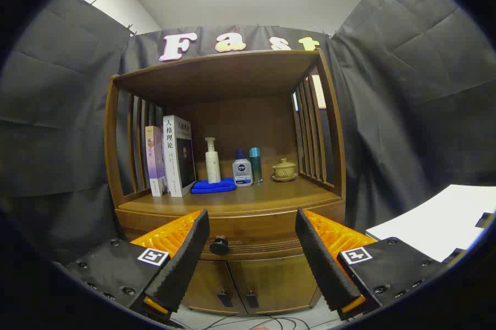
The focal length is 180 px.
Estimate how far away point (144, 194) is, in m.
0.451
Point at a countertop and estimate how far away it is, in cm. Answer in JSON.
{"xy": [251, 198], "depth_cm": 42.8}
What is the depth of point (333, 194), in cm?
36.4
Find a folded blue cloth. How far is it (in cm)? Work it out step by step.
Position in the image: (213, 187)
Edges: (192, 188), (235, 183)
Size in the image = √((235 − 192)² + (188 − 183)²) = 43 px
Physical size ≈ 13.0 cm
Distance from the camera = focal length × physical size ÷ size in the image = 180 × 13.0 ÷ 43 = 54.4 cm
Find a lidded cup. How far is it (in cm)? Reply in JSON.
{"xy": [285, 170], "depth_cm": 57.3}
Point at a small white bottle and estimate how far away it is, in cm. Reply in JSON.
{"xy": [242, 170], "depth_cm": 56.4}
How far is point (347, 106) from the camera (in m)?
1.230
